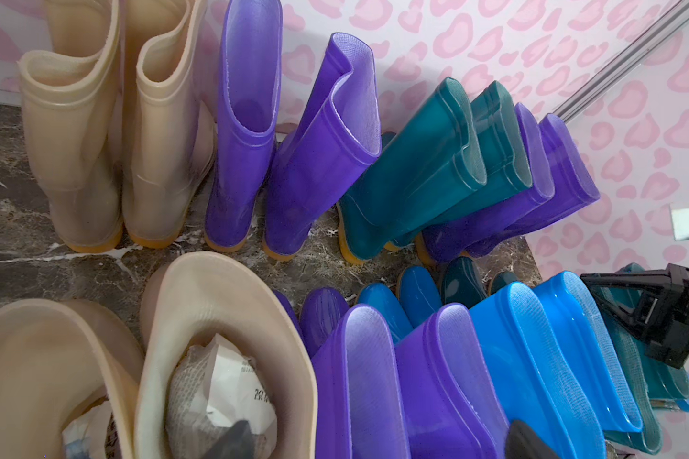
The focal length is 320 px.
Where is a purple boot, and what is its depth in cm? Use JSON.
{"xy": [252, 27], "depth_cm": 27.4}
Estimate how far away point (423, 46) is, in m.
0.547
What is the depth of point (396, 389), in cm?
21.7
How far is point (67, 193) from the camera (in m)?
0.273
